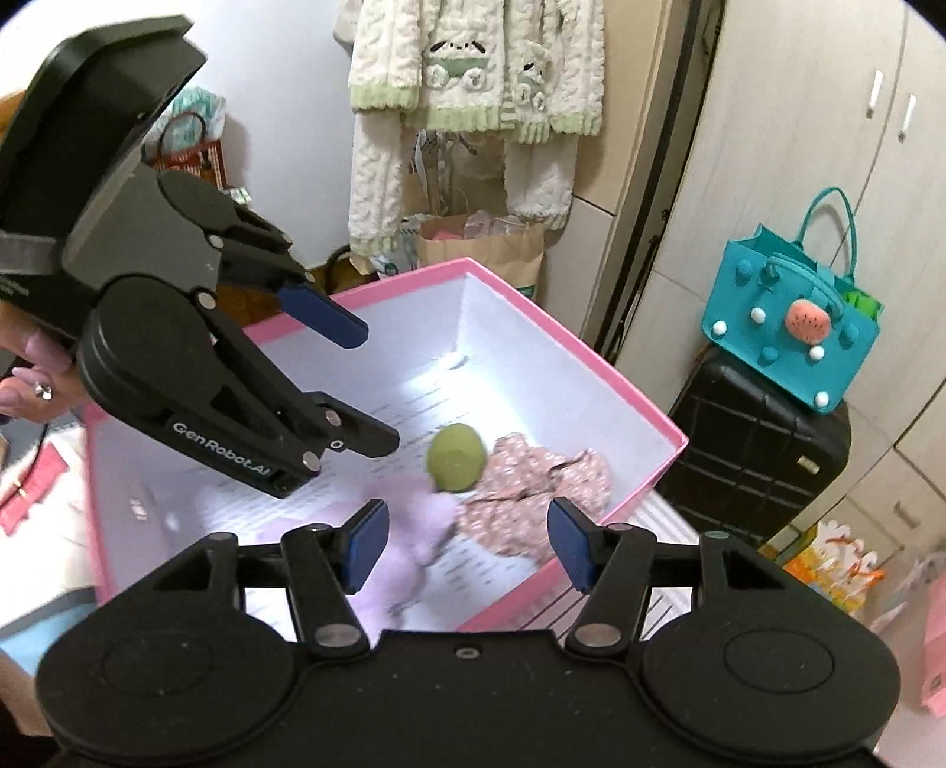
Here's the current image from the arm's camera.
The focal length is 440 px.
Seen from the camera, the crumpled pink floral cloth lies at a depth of 0.256 m.
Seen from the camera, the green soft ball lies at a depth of 0.293 m.
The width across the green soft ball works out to 0.040 m.
